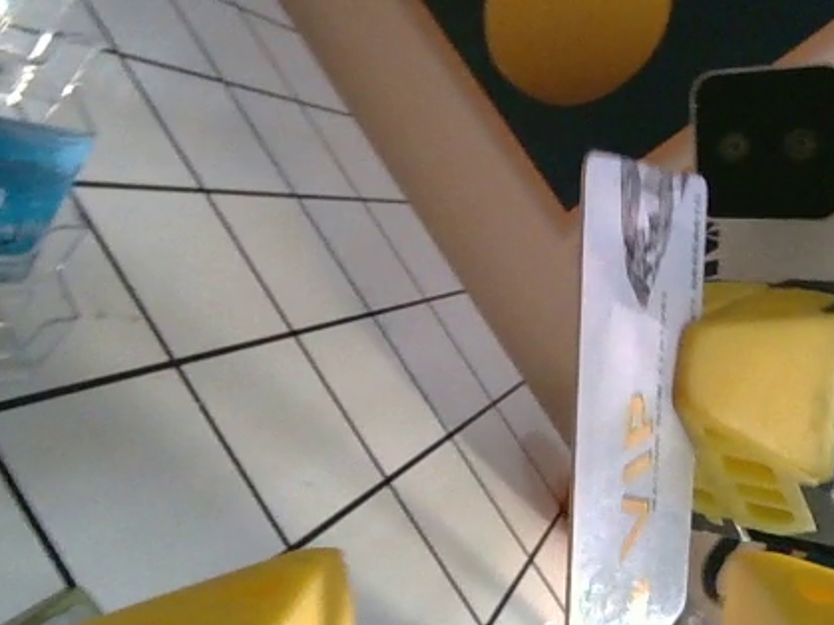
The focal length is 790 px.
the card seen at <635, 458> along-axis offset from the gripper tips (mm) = 36
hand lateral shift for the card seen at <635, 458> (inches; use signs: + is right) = +0.7
